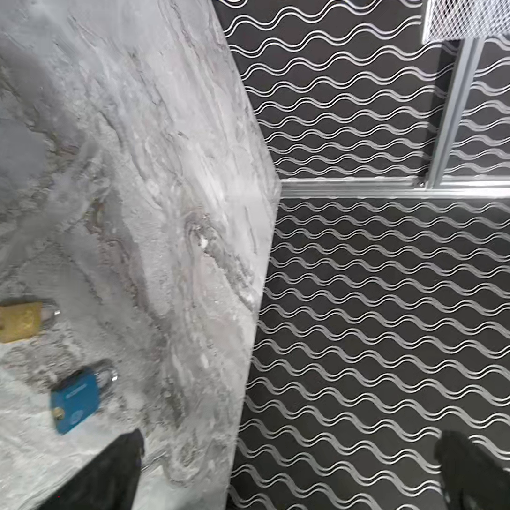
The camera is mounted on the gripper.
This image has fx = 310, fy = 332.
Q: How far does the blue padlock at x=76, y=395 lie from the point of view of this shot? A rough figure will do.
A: It's 27 cm away.
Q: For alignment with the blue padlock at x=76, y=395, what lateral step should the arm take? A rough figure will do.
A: Best guess: 18 cm to the left.
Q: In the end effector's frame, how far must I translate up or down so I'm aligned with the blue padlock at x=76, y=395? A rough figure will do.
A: For the arm to point straight at the blue padlock at x=76, y=395, its up/down shift in the gripper frame is 13 cm down.
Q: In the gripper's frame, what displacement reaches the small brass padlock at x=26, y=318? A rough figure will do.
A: In gripper coordinates, the offset from the fingertips to the small brass padlock at x=26, y=318 is 19 cm to the left, 5 cm down and 13 cm forward.
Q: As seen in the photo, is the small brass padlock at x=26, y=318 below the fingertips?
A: No.
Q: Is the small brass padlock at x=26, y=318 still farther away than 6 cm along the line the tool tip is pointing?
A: Yes
